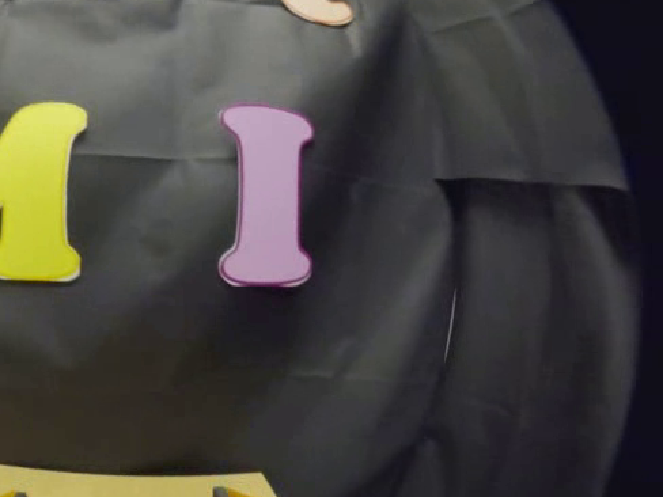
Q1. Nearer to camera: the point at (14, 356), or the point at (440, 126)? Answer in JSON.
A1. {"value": "point at (14, 356)"}

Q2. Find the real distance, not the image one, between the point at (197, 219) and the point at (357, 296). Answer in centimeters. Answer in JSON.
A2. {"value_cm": 33.4}

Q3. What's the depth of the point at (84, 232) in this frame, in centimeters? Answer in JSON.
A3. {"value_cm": 53.7}

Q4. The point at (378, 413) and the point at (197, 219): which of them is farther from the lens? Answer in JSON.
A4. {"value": "point at (378, 413)"}

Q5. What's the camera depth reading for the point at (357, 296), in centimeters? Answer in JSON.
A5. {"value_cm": 77.9}

